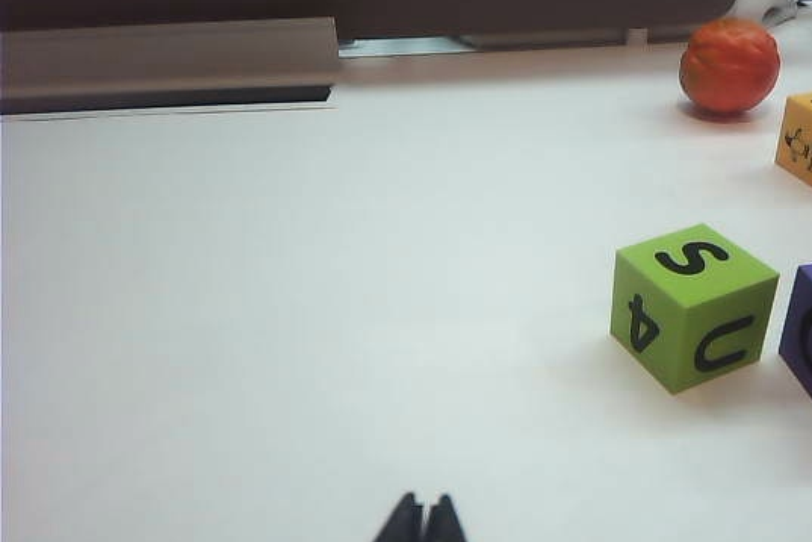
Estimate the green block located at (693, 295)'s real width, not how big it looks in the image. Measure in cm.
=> 8.0 cm
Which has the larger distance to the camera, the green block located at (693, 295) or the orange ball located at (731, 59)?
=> the orange ball
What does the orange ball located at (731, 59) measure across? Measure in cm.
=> 7.4 cm
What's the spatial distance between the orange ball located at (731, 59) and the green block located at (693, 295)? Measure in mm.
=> 314 mm
